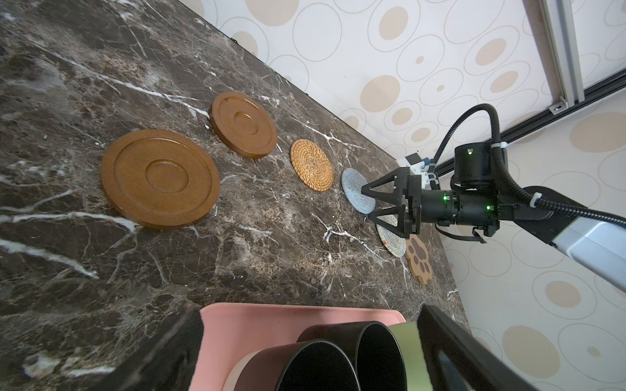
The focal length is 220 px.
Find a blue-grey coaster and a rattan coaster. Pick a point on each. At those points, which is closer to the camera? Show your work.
Blue-grey coaster: pixel (353, 181), depth ~ 49.9 cm
Rattan coaster: pixel (309, 160), depth ~ 42.1 cm
Comparison: 42.1 < 49.9
Answer: rattan coaster
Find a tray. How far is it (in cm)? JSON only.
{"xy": [244, 329], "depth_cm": 23.3}
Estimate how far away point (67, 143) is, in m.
0.20
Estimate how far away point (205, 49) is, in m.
0.37
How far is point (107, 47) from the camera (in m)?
0.26
